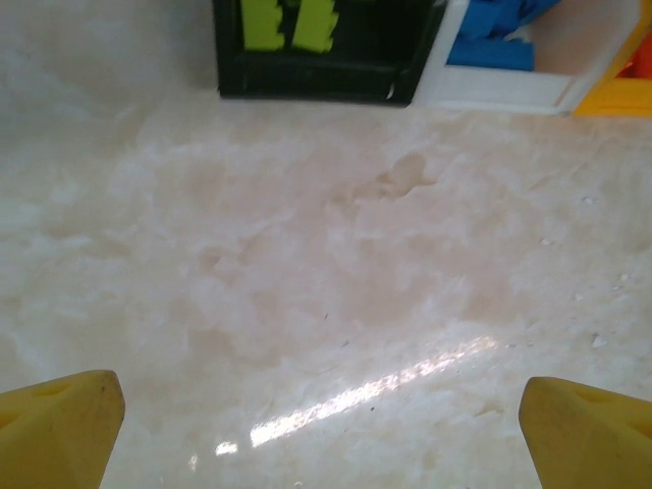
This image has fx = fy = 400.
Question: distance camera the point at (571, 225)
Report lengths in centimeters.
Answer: About 32.0 cm from the camera.

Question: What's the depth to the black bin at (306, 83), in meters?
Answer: Estimated at 0.237 m.

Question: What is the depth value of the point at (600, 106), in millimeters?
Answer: The camera is 280 mm from the point at (600, 106).

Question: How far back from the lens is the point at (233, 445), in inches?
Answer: Roughly 10.8 in.

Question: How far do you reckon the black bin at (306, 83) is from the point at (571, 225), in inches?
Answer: I'd say 9.4 in.

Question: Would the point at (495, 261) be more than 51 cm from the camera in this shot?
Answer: Nope.

